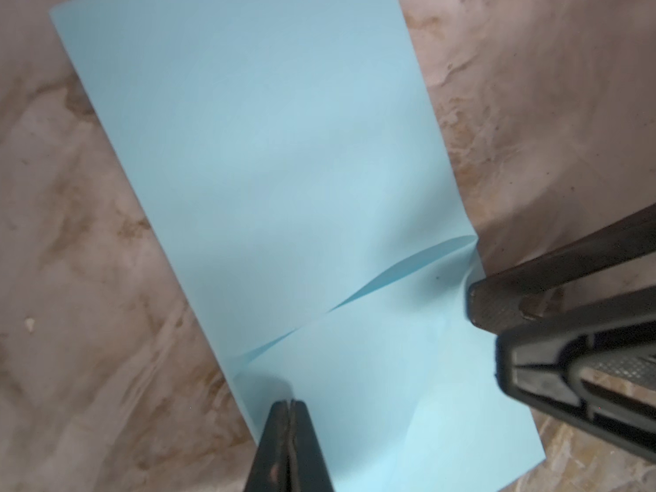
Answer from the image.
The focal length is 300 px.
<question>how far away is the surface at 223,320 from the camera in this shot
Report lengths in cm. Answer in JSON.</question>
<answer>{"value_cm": 8.9}</answer>
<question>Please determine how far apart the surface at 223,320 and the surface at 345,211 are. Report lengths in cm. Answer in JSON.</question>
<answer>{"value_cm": 5.1}</answer>
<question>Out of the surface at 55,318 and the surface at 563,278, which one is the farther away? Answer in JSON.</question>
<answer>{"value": "surface at 563,278"}</answer>
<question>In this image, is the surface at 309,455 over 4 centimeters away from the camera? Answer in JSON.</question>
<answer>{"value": true}</answer>
